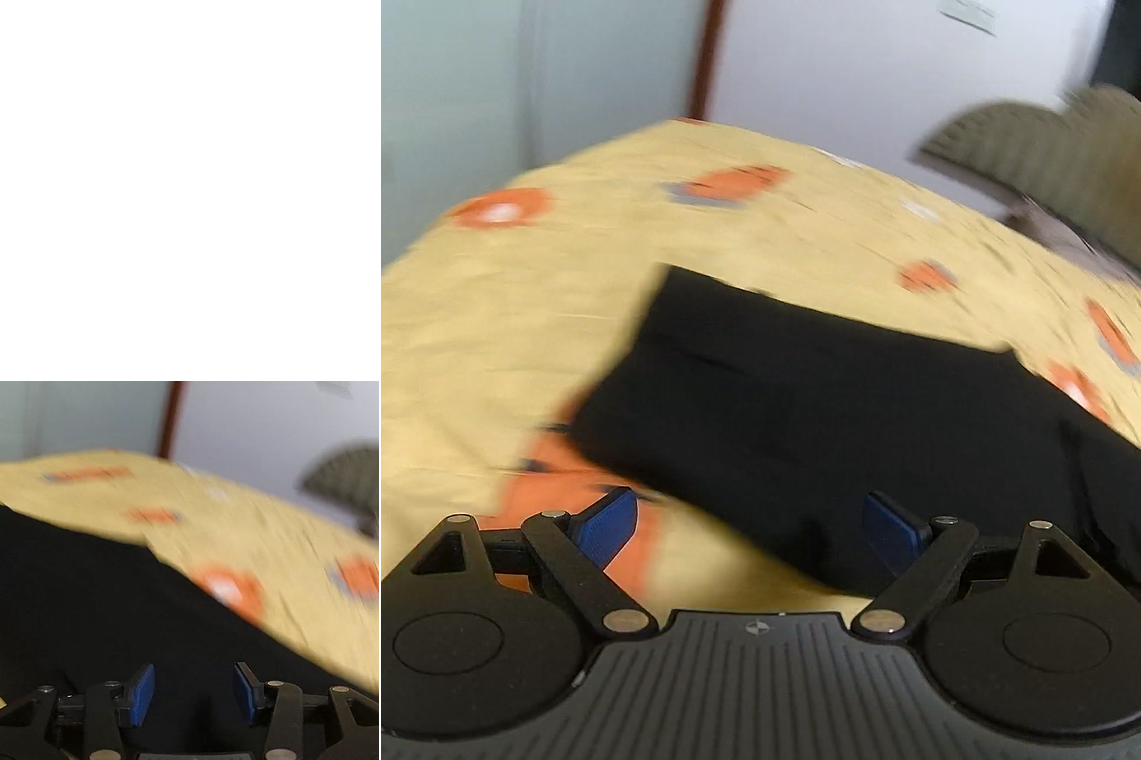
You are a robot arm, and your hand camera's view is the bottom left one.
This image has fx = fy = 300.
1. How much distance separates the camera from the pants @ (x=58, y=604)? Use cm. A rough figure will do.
23
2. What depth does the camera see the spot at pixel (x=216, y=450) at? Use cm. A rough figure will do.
146
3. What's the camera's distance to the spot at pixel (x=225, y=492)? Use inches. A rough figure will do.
27
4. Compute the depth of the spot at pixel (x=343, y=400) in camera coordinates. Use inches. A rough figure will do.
41
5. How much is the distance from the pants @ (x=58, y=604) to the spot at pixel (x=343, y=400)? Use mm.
1394
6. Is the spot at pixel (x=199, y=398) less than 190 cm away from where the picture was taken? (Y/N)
Y.
